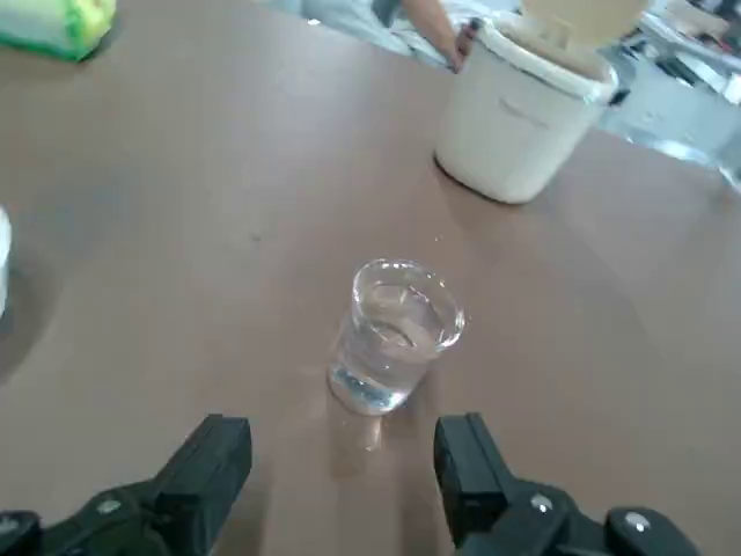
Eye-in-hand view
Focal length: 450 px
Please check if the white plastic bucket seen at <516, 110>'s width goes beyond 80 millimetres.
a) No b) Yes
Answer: b) Yes
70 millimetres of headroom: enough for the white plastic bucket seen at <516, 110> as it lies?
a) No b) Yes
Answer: a) No
